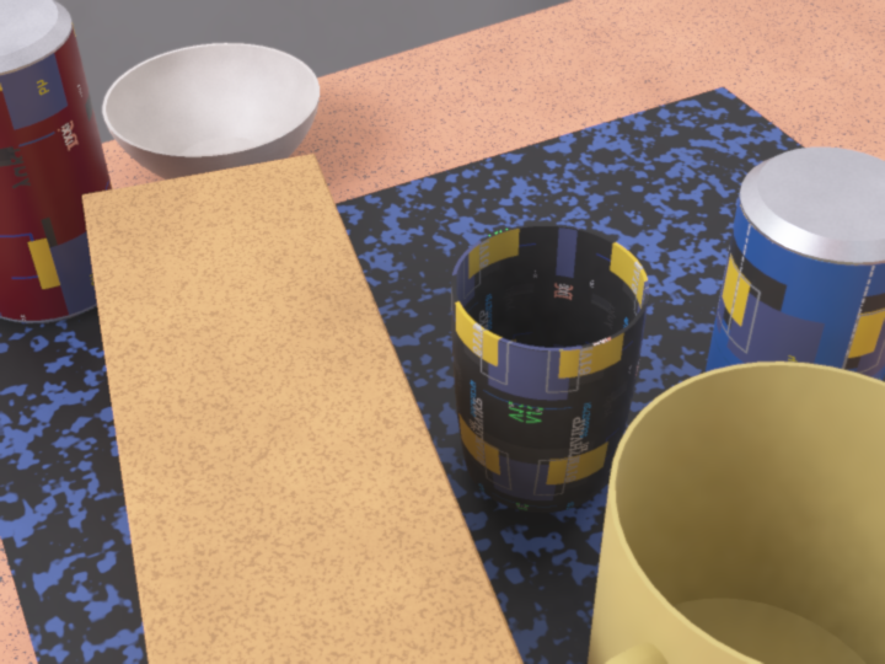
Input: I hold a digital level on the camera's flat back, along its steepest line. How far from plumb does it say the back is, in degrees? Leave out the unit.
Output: 42
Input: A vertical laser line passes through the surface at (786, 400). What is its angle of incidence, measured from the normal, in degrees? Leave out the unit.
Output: 90
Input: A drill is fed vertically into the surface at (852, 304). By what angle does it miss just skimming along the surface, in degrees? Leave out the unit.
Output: 0
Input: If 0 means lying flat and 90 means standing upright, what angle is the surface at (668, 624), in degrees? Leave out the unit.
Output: 90
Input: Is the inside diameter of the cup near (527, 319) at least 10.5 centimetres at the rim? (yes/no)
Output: no
